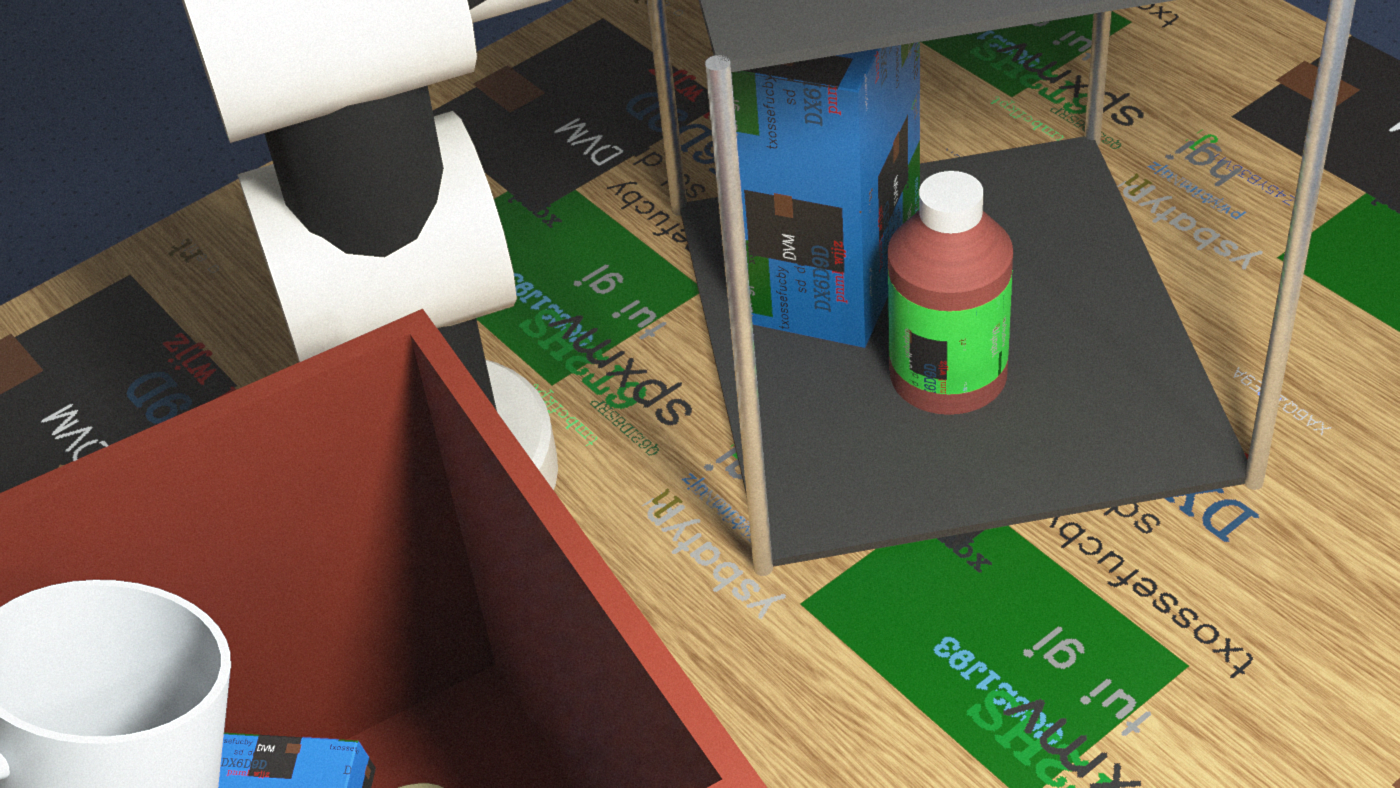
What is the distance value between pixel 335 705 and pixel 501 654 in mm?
77

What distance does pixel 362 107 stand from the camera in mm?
782

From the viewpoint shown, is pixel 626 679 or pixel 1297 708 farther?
pixel 1297 708

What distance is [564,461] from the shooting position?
1016mm

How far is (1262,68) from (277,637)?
2.266 feet

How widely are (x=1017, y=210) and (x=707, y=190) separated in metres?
0.179

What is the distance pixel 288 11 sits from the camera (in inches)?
28.71

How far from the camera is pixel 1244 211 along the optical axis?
110.4 cm

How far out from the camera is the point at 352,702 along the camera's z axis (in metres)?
0.890

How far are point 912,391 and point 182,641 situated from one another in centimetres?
44.7

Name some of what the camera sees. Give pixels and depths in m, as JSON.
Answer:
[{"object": "bottle", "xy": [949, 299], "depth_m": 0.951}]

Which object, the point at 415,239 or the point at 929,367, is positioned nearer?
the point at 415,239

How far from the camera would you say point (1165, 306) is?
1.051 metres

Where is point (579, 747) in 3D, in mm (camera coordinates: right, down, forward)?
(-50, 146, 822)

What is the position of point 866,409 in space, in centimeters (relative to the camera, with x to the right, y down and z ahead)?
(8.5, 0.8, 101.7)

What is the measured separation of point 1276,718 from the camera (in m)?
0.876

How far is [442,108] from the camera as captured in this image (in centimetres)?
122.7

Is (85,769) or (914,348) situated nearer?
(85,769)
